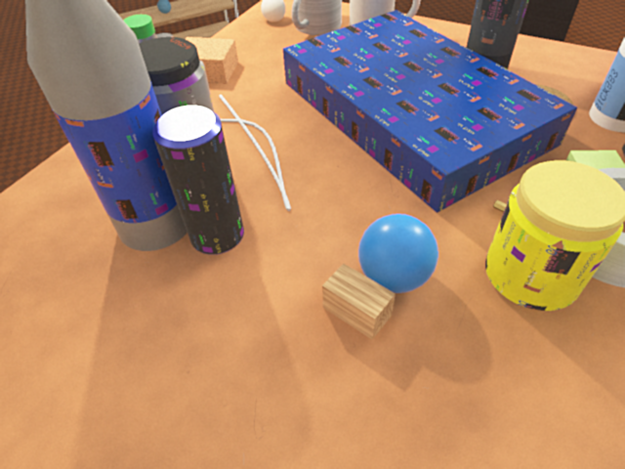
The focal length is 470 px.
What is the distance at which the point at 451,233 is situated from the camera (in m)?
0.46

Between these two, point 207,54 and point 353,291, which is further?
point 207,54

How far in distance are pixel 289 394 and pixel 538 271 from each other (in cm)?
21.1

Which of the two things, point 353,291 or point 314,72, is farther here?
point 314,72

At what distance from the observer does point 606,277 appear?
1.337 ft

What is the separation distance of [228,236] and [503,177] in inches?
11.81

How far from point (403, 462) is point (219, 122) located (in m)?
0.28

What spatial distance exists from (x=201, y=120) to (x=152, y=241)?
0.14m

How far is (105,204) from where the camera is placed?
41.6 cm

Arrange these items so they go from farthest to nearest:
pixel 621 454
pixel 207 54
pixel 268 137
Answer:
1. pixel 207 54
2. pixel 268 137
3. pixel 621 454

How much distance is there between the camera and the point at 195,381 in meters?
0.36

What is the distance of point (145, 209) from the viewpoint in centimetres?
41.5

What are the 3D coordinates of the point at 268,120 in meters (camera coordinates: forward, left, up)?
(0.590, 0.056, 0.143)

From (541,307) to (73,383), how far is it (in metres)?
0.38

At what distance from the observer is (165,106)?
1.436 feet

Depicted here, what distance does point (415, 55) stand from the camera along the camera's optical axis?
58.3cm

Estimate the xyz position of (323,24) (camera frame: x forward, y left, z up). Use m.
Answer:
(0.725, -0.017, 0.324)

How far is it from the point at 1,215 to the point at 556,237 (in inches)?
20.72

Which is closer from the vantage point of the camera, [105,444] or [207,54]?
[105,444]

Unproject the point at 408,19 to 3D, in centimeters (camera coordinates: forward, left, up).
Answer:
(64.9, -13.3, 29.8)

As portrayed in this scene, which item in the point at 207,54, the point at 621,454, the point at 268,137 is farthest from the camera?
the point at 207,54

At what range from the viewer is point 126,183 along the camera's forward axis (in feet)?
1.28

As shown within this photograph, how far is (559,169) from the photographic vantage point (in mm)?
359
